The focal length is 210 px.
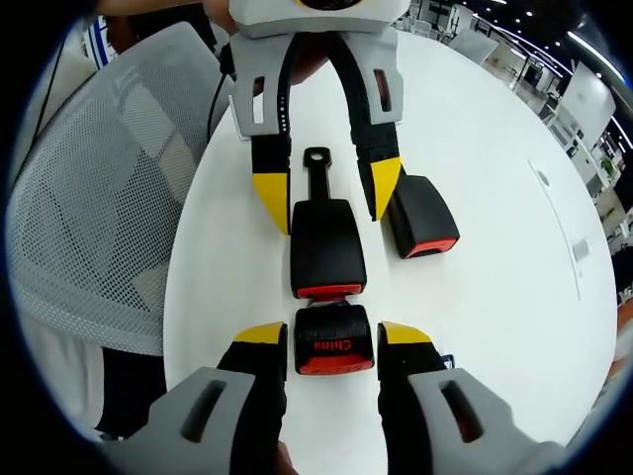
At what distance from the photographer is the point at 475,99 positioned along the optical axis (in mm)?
379

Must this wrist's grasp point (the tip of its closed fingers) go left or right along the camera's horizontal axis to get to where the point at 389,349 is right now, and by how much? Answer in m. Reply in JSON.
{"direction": "right", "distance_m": 0.024}

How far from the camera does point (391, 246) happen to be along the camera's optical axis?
0.576ft

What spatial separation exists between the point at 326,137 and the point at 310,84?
18.4 cm

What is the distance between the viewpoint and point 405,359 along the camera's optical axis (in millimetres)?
69

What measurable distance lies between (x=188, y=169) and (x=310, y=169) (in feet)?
0.504

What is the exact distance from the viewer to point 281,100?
0.092 metres

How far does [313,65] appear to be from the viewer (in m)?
0.110

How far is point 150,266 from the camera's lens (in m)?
0.151

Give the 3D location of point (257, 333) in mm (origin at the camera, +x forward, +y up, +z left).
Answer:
(87, -45, 30)

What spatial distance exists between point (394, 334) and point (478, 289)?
0.447 feet

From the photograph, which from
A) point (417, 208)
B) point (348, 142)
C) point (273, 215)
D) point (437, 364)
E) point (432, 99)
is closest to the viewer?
point (437, 364)

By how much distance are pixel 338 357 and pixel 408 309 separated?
75 millimetres

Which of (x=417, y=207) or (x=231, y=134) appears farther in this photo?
(x=231, y=134)

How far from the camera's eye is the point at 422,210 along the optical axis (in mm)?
155

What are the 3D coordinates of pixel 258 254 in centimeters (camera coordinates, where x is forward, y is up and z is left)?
(16.9, -1.5, 5.4)

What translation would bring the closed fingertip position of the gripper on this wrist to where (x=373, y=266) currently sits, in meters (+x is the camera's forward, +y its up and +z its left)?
(0.042, 0.037, -0.037)

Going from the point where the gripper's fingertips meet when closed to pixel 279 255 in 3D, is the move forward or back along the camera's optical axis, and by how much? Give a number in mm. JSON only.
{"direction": "forward", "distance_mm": 44}

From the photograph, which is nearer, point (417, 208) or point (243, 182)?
point (417, 208)

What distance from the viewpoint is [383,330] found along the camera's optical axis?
9.7 centimetres

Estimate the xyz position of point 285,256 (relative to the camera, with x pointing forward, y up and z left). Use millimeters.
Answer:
(169, -16, 31)

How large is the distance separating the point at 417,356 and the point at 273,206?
0.365ft

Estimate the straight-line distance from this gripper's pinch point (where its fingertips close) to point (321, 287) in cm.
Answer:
3.1

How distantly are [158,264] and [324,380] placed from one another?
0.600ft

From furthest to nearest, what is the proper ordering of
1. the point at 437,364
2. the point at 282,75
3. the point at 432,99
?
the point at 432,99, the point at 282,75, the point at 437,364

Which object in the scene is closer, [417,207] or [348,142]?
[417,207]

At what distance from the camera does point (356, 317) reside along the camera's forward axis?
0.122m
